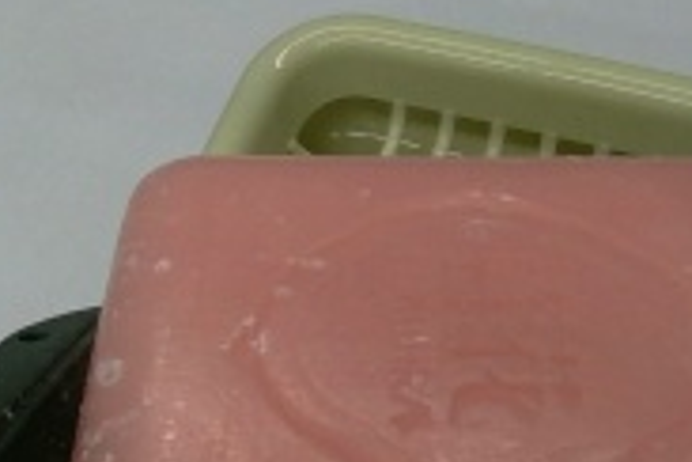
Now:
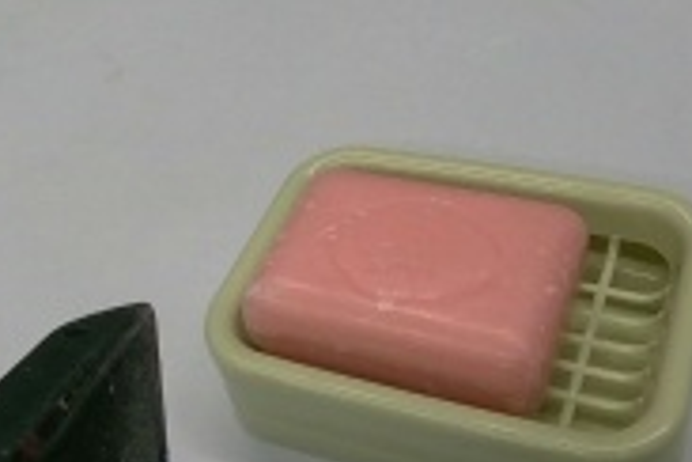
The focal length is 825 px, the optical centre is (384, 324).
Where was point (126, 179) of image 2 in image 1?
[7, 40]
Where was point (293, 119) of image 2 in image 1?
out of view
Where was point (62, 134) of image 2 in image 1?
out of view
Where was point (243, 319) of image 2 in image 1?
moved
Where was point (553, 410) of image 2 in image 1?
out of view
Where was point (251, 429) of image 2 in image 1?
out of view
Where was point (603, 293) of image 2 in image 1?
out of view
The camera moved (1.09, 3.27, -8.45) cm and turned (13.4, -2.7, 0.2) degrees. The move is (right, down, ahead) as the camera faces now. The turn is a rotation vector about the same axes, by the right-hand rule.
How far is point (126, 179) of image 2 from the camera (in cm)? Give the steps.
In image 1: (7, 40)
Lens distortion: small
With the camera's turn undone = (7, 40) rotated by (-13.4, 2.7, -0.2) degrees = (70, 248)
Parallax in y = 248 - 179 = 69 px
Pixels from centre = 248 - 324 = -76 px
Depth = (focal length × move down - pixels from centre × move ahead) / parallax = (825 × 3.27 - (-76) × (-8.45)) / 69 = (2697.75 - 642.2) / 69 = 2055.55 / 69 = 29.8 cm
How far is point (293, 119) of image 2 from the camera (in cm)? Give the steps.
In image 1: out of view, so can't triangulate
Depth by eye ≈ 31.2 cm
